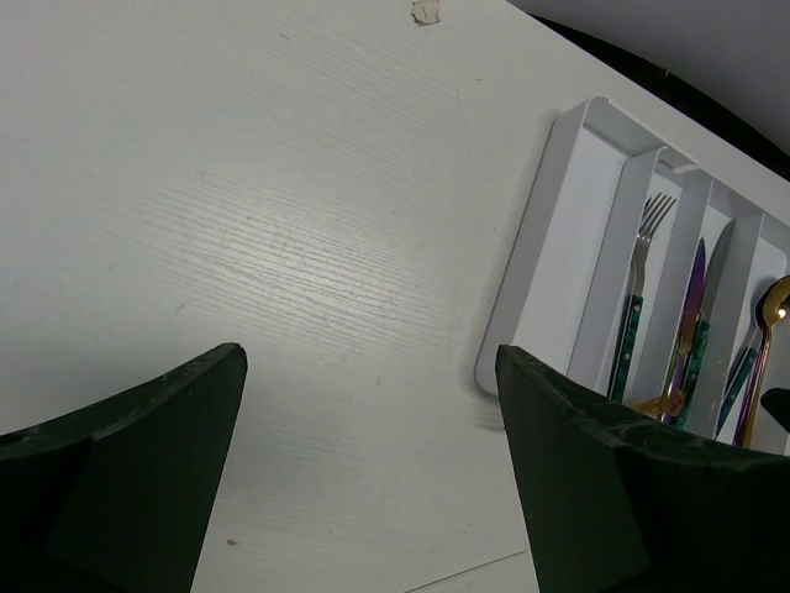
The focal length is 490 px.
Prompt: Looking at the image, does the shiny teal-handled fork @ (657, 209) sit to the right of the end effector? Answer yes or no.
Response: yes

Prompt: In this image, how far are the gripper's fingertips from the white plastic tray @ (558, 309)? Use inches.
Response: approx. 13.0 in

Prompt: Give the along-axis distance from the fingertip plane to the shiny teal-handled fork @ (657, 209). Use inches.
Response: approx. 11.5 in

